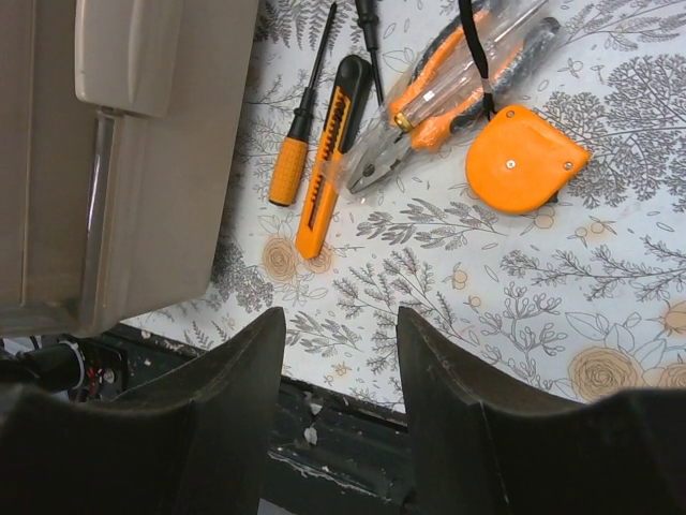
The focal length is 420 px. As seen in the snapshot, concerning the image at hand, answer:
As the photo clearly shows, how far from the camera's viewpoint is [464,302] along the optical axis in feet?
0.977

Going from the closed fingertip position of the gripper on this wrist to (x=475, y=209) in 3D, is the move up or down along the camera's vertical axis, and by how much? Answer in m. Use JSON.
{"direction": "up", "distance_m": 0.055}

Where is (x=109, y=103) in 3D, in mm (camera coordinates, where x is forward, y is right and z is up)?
(242, -136, 92)

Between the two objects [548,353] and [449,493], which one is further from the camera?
[548,353]

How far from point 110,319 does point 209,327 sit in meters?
0.140

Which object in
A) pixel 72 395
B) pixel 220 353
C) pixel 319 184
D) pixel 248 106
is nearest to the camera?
pixel 220 353

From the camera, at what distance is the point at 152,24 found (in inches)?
9.60

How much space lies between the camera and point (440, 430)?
8.4 cm

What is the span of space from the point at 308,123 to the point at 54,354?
1.466 ft

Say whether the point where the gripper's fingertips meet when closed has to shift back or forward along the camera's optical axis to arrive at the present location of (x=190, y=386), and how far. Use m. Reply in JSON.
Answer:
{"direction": "back", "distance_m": 0.072}

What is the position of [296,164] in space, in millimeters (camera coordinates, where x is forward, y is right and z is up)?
(341, -38, 79)

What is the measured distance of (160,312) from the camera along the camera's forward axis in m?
0.473

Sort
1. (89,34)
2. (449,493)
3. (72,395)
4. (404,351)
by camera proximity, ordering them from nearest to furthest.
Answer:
(449,493) → (404,351) → (89,34) → (72,395)

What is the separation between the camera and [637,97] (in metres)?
0.235

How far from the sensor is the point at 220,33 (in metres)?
0.293

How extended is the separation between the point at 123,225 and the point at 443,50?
0.790ft

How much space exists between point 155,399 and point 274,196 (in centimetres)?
28.8

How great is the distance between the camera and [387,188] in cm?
31.8

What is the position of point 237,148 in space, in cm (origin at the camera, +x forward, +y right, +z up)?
(38.8, -9.8, 10.5)

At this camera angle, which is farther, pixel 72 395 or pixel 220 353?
pixel 72 395

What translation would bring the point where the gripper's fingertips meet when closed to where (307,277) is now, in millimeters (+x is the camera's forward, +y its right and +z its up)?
(215, -30, 6)

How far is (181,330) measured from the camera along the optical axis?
1.501 feet

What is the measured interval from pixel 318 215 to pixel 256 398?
0.246 meters

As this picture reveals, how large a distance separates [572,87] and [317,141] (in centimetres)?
18.5

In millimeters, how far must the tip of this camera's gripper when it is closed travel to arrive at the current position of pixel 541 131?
177

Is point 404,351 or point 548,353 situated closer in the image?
point 404,351

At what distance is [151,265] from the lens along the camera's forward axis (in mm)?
321
